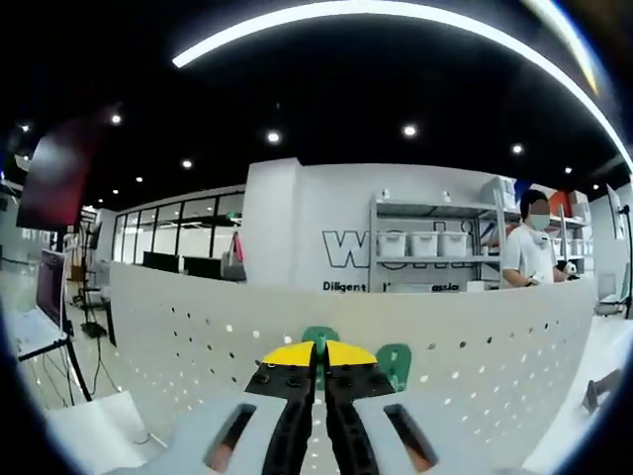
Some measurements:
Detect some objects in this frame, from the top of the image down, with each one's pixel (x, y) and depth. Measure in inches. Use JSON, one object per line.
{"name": "metal shelf", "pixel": [393, 209], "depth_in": 82.5}
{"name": "white storage bin", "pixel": [422, 243], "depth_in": 73.1}
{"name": "white storage bin", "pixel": [390, 243], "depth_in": 76.3}
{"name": "white storage bin", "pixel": [451, 243], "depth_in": 68.9}
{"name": "black monitor", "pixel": [153, 260], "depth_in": 81.5}
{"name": "black monitor", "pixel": [204, 267], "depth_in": 121.9}
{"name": "white storage bin", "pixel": [409, 288], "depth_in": 85.5}
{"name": "green plastic part", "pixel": [318, 334], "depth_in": 5.1}
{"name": "green plastic part", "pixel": [394, 359], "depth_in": 4.8}

